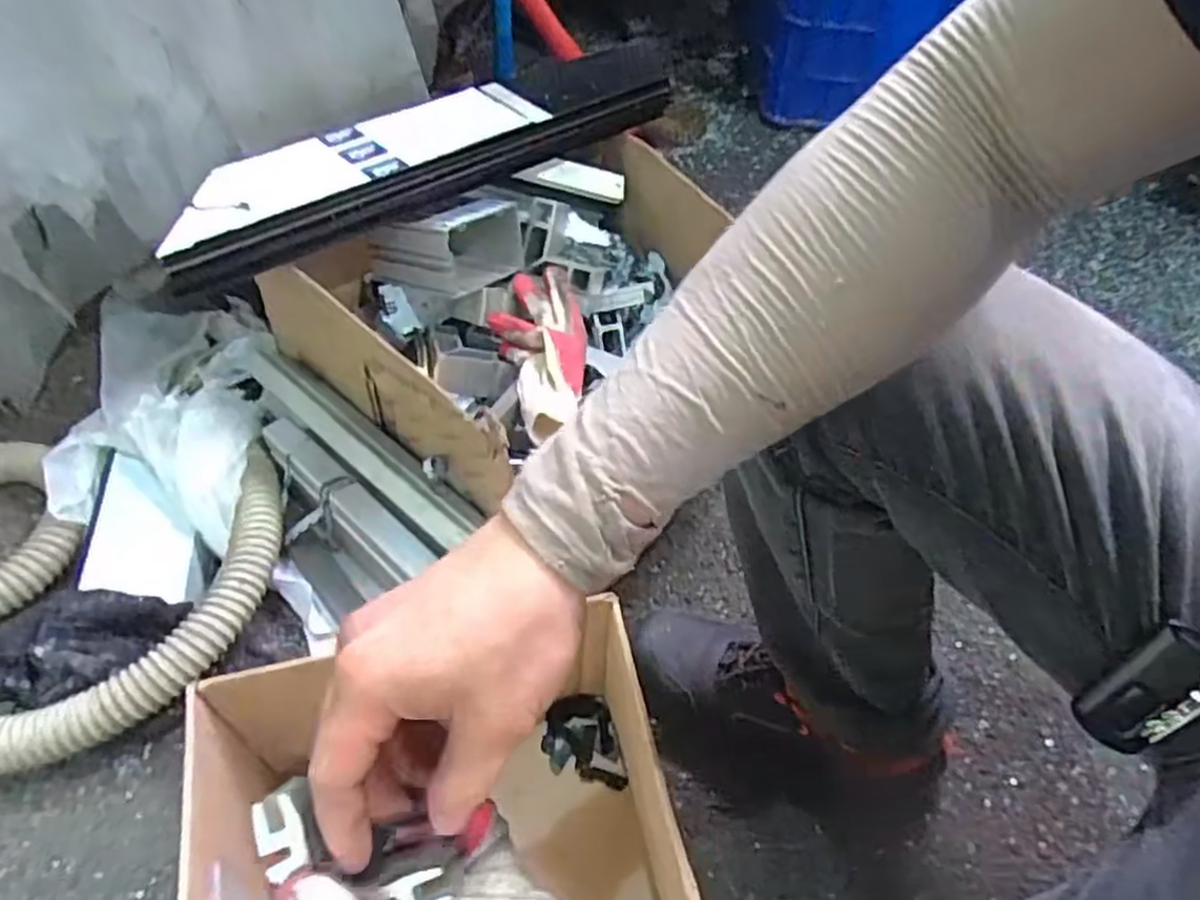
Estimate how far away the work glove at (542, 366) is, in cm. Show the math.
Endpoints: (519, 273), (570, 420)
Physical size: about 16.5 cm
Size in pixels = sqrt((570 - 519)^2 + (420 - 273)^2) = 156 px
Focal length: about 760 px
Distance from the camera = focal length * physical size / size in pixels = 760 * 16.5 / 156 = 80.4 cm
